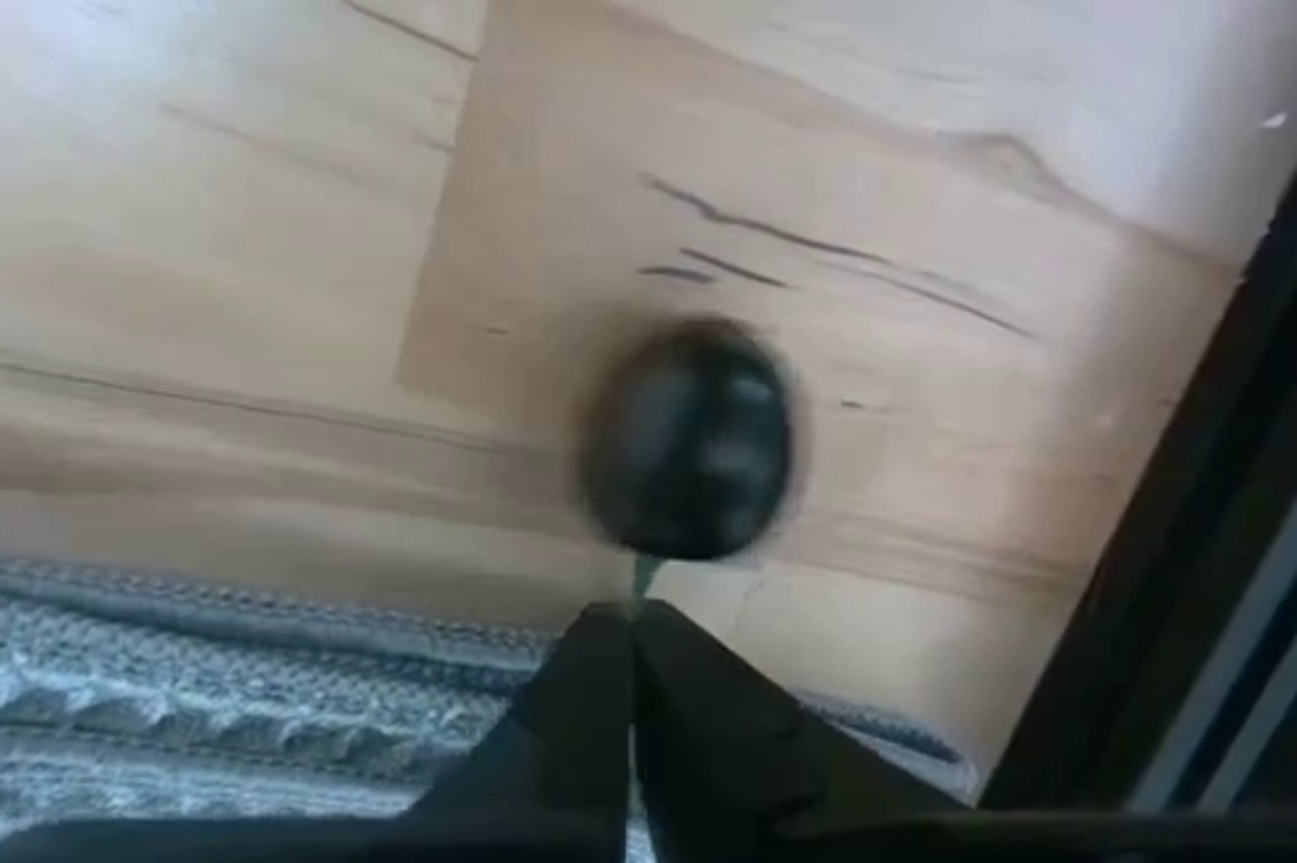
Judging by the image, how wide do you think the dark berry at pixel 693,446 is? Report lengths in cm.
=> 2.6 cm
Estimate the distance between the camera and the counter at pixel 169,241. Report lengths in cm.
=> 8.5 cm
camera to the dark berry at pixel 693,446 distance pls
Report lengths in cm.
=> 9.3 cm
